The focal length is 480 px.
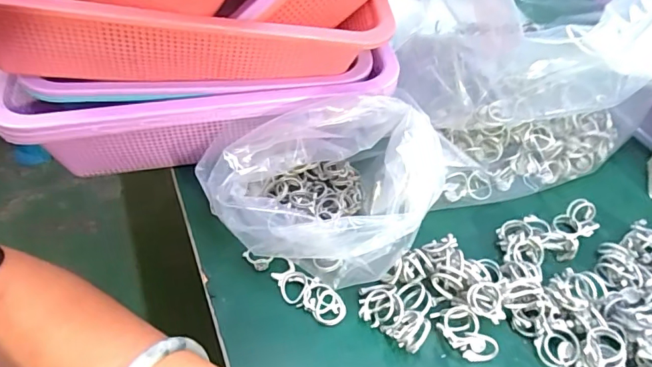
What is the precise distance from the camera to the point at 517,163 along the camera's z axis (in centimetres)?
42.8

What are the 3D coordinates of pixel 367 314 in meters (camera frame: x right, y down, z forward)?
(0.028, 0.090, 0.328)

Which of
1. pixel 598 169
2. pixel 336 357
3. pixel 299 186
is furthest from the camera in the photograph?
pixel 598 169

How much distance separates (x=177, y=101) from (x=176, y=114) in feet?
0.037

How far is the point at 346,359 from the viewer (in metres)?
0.319

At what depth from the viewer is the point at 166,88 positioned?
34.4 centimetres

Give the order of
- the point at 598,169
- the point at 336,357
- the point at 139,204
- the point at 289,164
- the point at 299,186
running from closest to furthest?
the point at 336,357 → the point at 289,164 → the point at 299,186 → the point at 598,169 → the point at 139,204

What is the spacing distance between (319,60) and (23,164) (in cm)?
127.4

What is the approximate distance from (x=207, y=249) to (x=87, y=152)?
0.371 feet

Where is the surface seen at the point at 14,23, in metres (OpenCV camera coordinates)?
(-0.180, -0.092, 0.277)

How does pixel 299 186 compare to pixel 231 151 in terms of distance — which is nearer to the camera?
pixel 231 151

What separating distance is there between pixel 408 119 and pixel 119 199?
1.125 metres

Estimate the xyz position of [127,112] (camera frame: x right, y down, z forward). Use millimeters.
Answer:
(-136, -49, 330)

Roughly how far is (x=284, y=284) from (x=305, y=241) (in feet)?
0.150

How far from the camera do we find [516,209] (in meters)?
0.413

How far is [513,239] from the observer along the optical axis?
0.368m

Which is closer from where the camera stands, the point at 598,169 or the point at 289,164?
the point at 289,164

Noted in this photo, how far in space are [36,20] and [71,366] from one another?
19.3 cm

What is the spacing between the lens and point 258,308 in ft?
1.102

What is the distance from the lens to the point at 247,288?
346 millimetres

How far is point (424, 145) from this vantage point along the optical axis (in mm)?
328

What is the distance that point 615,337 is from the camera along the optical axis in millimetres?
311

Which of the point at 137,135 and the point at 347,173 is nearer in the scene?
the point at 137,135
